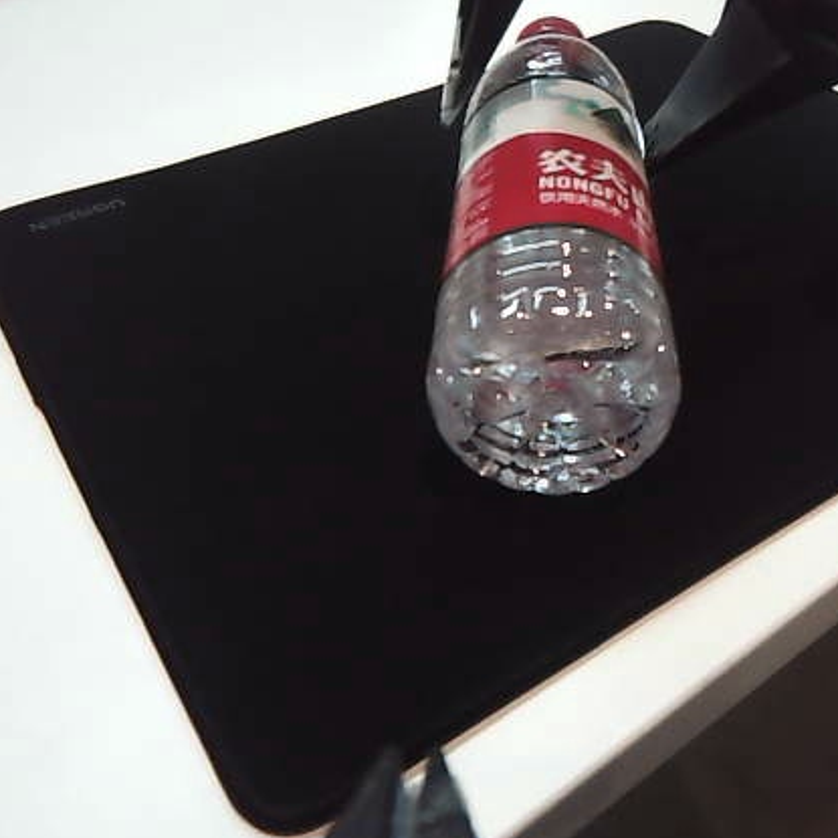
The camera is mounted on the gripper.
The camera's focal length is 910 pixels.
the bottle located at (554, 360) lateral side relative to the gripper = right
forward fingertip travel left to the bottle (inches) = 5.2
